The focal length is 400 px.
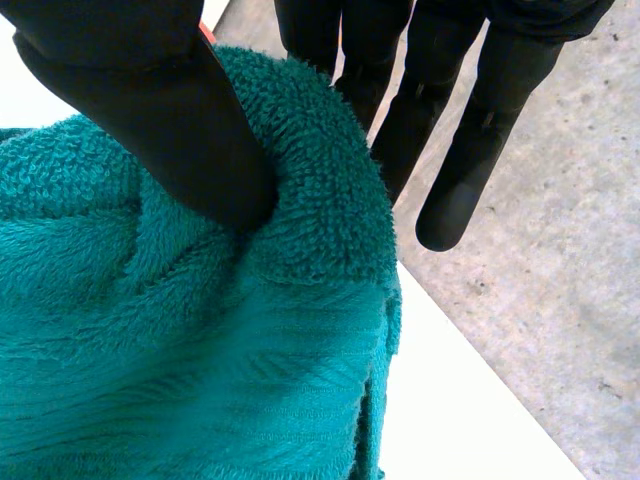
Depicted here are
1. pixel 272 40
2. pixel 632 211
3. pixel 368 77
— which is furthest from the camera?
pixel 272 40

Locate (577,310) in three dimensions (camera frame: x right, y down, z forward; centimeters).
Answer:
(36.0, 10.2, 53.9)

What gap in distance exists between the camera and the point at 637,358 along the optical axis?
1.657 feet

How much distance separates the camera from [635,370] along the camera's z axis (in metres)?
0.507

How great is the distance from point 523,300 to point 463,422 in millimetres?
217

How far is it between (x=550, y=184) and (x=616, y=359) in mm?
248

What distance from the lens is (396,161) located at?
0.153 metres

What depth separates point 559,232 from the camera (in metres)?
0.547

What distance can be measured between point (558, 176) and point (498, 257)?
0.458ft

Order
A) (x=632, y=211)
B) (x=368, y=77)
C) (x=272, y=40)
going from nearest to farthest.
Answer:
(x=368, y=77), (x=632, y=211), (x=272, y=40)

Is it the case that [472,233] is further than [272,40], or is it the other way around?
[272,40]

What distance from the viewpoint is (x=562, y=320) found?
1.804 feet

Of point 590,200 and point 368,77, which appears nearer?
point 368,77

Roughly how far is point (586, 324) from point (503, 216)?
0.601 feet

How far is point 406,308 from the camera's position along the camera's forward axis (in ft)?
1.889

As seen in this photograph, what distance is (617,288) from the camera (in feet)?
1.684

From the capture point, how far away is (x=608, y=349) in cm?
52.2

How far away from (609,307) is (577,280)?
0.049 meters

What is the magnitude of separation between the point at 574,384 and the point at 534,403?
0.063 m

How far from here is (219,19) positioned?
2.903ft

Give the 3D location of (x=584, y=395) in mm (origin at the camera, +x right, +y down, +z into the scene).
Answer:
(371, 220, 539)

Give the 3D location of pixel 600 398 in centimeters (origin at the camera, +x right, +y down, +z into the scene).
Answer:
(38.5, 22.0, 52.9)
